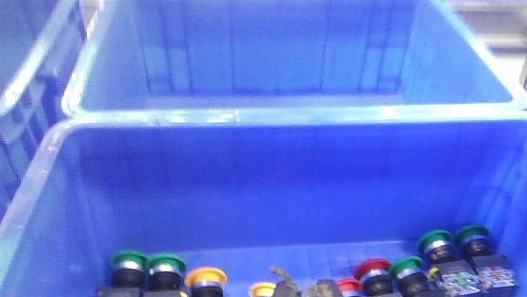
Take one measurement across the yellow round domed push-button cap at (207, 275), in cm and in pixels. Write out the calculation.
Real size ≈ 3.7 cm
Opposite edges: (186, 278), (226, 274)
Size in the image = √((226 - 186)² + (278 - 274)²) = 40 px
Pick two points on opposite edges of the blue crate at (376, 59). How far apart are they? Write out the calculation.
Real size ≈ 42.7 cm
Opposite edges: (79, 60), (493, 60)
Size in the image = 493 - 79 = 414 px
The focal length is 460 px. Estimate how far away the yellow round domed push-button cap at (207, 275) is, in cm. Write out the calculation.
Distance = focal length × real size / size in the image = 460 × 3.7 / 40 = 42.5 cm
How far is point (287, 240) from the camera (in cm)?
49.2
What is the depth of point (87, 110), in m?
0.413
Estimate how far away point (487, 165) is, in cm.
45.9
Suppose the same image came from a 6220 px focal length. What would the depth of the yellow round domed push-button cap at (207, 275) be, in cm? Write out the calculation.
Distance = focal length × real size / size in the image = 6220 × 3.7 / 40 = 575.4 cm
